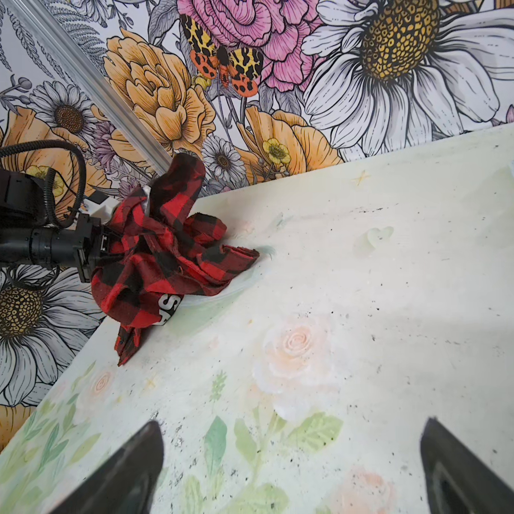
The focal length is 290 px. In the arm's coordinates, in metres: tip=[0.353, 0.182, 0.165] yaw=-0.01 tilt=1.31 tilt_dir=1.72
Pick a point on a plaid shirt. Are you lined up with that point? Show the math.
Plaid shirt: at (174, 259)
Where the gripper would land if lowered straight down: (410, 512)
Offset right in the picture ≈ -0.249 m
Offset up in the picture ≈ 0.299 m
Picture right, in the arm's axes = (cos(yaw), sin(yaw)) = (cos(-0.01), sin(-0.01)) = (1.000, -0.010)
Picture up, in the arm's axes = (-sin(yaw), cos(yaw)) = (0.010, 1.000)
Move = offset right × picture right + offset up × picture up = -0.249 × (1.000, -0.010) + 0.299 × (0.010, 1.000) = (-0.246, 0.301) m
Goal = tip + move = (0.353, 0.182) + (-0.246, 0.301) = (0.107, 0.483) m
Distance to move = √((-0.246)² + 0.301²) = 0.389 m
Lined up (within 0.02 m)? 0.389 ≥ 0.02, so no
